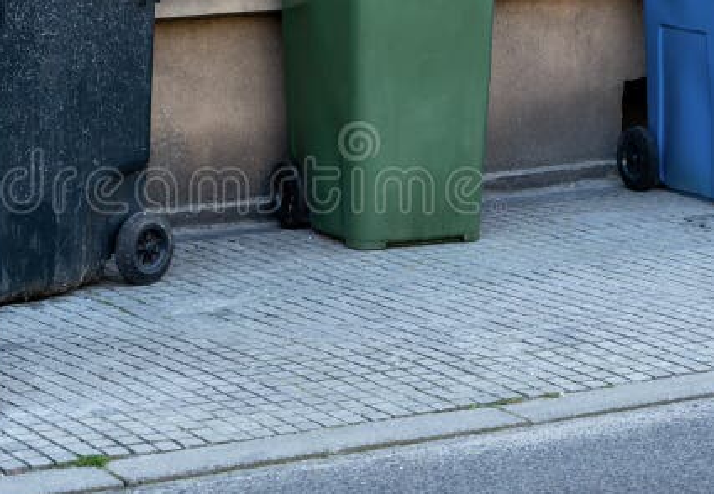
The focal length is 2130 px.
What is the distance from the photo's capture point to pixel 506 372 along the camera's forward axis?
642cm

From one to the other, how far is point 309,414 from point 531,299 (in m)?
1.54

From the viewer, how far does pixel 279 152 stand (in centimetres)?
853

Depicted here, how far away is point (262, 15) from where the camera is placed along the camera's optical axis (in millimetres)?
8362

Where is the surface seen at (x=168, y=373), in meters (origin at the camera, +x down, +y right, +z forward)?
(0.38, -0.56, 6.35)

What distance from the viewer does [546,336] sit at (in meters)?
6.82

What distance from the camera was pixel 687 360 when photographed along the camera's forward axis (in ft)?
21.6

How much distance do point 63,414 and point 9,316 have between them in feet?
3.73

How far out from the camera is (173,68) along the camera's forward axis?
27.0 feet

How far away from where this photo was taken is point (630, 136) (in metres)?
9.14

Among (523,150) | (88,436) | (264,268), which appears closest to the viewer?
(88,436)

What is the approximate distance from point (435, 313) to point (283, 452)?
1562 millimetres

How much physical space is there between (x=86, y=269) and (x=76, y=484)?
203cm

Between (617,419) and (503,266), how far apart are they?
1.82 meters

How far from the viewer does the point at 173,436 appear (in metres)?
5.76

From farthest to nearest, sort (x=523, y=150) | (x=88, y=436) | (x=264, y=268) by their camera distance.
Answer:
(x=523, y=150) → (x=264, y=268) → (x=88, y=436)

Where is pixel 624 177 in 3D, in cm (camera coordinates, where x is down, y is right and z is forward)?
(-30, 115, 923)

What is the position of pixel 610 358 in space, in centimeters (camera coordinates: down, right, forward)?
(34, 77, 659)

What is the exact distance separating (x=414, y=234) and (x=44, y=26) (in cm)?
182

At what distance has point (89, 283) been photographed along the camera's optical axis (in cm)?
742

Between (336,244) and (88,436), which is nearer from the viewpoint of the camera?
(88,436)

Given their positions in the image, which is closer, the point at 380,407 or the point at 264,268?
the point at 380,407
